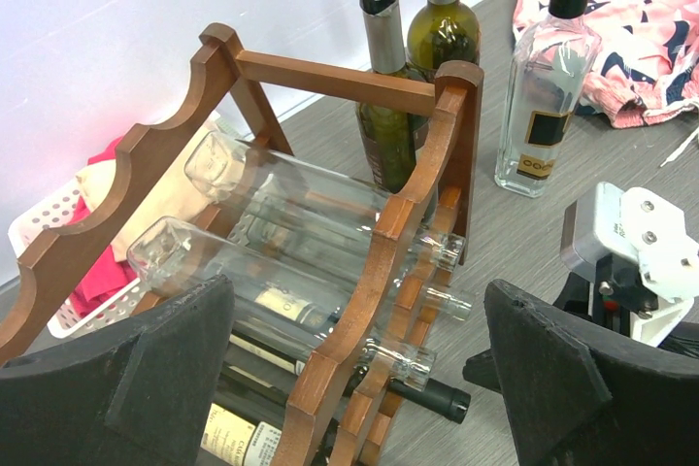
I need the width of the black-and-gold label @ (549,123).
35 millimeters
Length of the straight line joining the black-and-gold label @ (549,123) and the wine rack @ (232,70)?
300 millimeters
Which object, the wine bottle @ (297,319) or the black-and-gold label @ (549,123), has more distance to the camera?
the black-and-gold label
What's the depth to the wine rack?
356 millimeters
